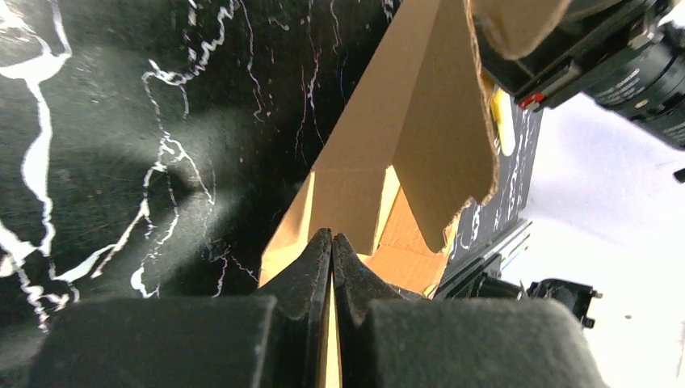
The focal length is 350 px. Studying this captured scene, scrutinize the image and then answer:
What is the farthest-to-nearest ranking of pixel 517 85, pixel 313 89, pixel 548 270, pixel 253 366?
pixel 548 270 → pixel 517 85 → pixel 313 89 → pixel 253 366

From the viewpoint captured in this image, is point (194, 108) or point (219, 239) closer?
point (194, 108)

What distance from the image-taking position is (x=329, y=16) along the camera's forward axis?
20.7cm

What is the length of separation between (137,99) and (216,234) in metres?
0.073

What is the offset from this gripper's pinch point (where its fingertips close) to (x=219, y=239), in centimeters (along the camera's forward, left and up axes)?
(3.3, 5.9, -0.4)

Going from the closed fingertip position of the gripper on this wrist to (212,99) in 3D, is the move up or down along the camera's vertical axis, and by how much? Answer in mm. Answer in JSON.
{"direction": "up", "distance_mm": 64}

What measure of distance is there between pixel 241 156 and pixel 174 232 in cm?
5.0

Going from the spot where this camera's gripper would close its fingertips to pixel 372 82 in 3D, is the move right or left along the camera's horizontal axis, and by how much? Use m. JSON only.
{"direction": "right", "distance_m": 0.022}

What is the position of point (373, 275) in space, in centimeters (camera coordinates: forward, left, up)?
(9.5, -1.0, -2.1)

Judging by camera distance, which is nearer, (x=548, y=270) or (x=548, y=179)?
(x=548, y=179)

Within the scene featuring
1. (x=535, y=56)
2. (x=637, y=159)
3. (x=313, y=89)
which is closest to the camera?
(x=313, y=89)

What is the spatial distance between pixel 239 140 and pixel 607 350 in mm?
474

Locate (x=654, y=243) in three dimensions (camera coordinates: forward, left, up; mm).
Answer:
(598, -552, -80)

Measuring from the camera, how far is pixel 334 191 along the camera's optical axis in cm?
16.5

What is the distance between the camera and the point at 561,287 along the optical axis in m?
0.450

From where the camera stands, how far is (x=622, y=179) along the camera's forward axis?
1.991ft

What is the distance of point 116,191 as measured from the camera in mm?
141

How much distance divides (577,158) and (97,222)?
2.456ft

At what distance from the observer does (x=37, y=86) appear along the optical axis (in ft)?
0.383

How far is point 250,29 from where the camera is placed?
0.560ft

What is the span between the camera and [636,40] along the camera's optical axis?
198mm

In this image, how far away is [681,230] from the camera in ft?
1.873

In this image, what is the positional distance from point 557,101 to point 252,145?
0.739 ft

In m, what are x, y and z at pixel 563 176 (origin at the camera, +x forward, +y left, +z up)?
(0.667, -0.438, 0.040)

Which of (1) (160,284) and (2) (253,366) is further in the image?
(1) (160,284)

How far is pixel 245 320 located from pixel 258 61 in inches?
6.65

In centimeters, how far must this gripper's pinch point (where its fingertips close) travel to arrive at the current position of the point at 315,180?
3.6
